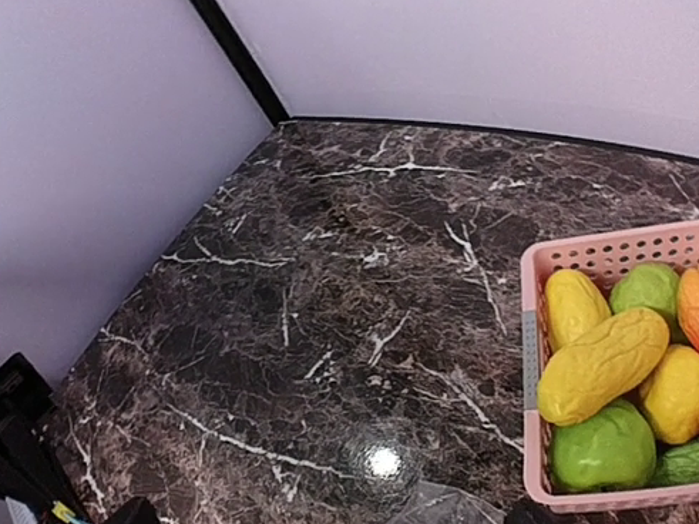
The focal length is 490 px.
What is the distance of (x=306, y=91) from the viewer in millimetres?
852

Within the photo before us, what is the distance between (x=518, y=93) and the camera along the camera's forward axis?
23.11 inches

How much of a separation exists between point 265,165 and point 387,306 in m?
0.420

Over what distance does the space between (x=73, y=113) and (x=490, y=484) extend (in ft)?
2.473

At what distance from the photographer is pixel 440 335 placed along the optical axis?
1.526 ft

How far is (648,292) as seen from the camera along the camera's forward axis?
32.3 cm

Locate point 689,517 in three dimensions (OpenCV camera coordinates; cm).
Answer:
(25.2, 18.3, 26.3)

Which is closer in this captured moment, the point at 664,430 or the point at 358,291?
the point at 664,430

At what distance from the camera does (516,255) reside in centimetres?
48.7

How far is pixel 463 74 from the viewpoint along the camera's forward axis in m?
0.619

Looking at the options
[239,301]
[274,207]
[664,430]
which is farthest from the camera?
[274,207]

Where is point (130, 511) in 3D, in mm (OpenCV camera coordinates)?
(-42, 48, 79)

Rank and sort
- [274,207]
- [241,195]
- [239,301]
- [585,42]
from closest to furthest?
[585,42] → [239,301] → [274,207] → [241,195]

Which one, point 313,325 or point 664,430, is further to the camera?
point 313,325

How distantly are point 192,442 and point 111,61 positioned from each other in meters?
0.603

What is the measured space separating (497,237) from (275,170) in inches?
16.56

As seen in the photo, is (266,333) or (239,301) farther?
(239,301)

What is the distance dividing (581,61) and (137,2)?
0.687m

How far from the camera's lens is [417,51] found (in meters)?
0.634

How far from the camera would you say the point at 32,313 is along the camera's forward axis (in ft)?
2.183

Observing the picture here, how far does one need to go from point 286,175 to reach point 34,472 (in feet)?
1.998

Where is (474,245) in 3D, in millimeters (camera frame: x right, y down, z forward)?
(136, -18, 519)

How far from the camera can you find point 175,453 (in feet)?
1.641
